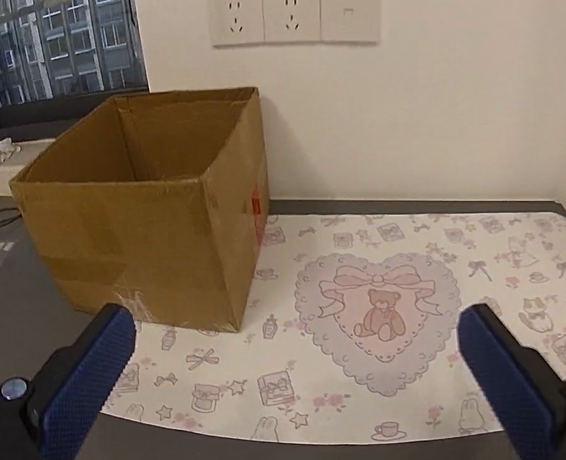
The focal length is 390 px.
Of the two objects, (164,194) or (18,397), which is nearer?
(18,397)

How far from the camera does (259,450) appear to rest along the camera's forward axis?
35.6 cm

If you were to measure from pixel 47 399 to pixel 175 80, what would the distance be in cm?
60.5

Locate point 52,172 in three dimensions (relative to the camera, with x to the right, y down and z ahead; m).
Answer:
(-0.329, -0.075, 0.470)

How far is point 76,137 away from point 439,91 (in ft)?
1.89

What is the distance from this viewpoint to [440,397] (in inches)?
14.96

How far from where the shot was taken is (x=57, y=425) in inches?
2.67

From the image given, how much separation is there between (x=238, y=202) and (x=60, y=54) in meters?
0.84

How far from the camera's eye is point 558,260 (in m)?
0.51

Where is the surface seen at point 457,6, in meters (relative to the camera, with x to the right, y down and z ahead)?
(0.259, -0.327, 0.457)

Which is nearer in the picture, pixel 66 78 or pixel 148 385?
pixel 148 385

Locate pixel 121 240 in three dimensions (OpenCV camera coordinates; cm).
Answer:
(-17.7, 1.4, 39.6)

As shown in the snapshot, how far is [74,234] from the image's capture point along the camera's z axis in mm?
405

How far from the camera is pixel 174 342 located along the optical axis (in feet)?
1.55

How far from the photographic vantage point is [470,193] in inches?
25.99

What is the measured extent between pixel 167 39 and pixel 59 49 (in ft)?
1.90

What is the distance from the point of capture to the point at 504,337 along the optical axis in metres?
0.09

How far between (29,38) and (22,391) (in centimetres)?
119.1

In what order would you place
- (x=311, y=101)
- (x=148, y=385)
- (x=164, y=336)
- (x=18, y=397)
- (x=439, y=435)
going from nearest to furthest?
(x=18, y=397), (x=439, y=435), (x=148, y=385), (x=164, y=336), (x=311, y=101)

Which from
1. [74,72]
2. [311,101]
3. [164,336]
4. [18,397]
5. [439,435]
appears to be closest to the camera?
[18,397]

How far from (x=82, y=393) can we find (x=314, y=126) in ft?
1.92

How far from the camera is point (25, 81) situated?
3.042ft

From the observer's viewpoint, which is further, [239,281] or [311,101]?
[311,101]
